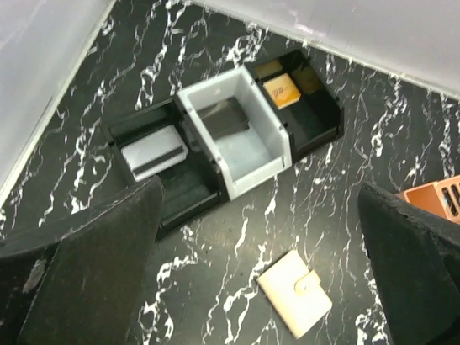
(1) Is the silvery card @ x=154, y=153 positioned to the left or right of the gripper in this frame?
Solution: left
(2) How far is the dark card @ x=222, y=119 in front of your fingers, counting only the gripper's forward direction (meters)? Roughly is fine. Number only.
Solution: 0.33
(3) How far forward is the silvery card @ x=154, y=153, measured from the fingertips along where the gripper points (meters)? Roughly is fine. Number only.
Solution: 0.25
(4) How far forward, along the gripper's axis, is the card holder @ x=295, y=292 from the tips of the jaws (meters)? Roughly is fine. Number only.
Solution: 0.07
(5) how far left-right is the dark card @ x=222, y=119 relative to the hand
[meters] Roughly is fine. Number only. Positive means right.
Solution: -0.07
(6) For alignment with the card holder @ x=295, y=292, what lateral step should the arm take (meters)? Roughly is fine. Number only. Use signs: + is right.
Solution: 0.05
(7) How far is the three-compartment tray @ x=271, y=130 beyond where the jaws currently end, along the gripper axis (meters)? Roughly is fine. Number only.
Solution: 0.29
